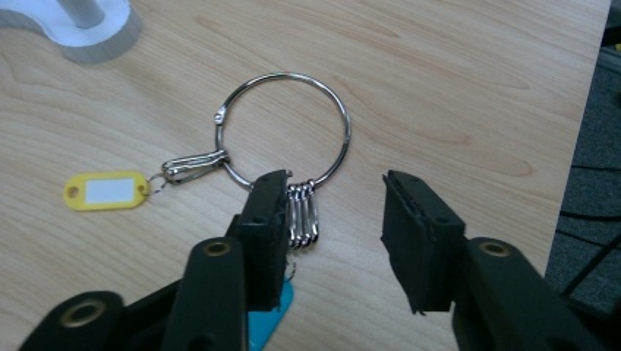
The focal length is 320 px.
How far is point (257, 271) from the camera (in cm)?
7.4
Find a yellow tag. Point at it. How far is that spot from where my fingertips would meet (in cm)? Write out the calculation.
Where the fingertips would meet: pixel (335, 193), depth ≈ 11.2 cm
Yellow tag: pixel (106, 190), depth ≈ 18.3 cm
Forward = object depth - fingertip depth = 18.3 - 11.2 = 7.1 cm
Right of the fingertips ≈ -12.6 cm
Down from the fingertips ≈ 0.3 cm
Straight-line distance = sqrt(forward^2 + right^2 + down^2) = sqrt(7.1^2 + (-12.6)^2 + 0.3^2) = 14.5 cm
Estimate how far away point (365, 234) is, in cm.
18.2
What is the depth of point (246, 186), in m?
0.19
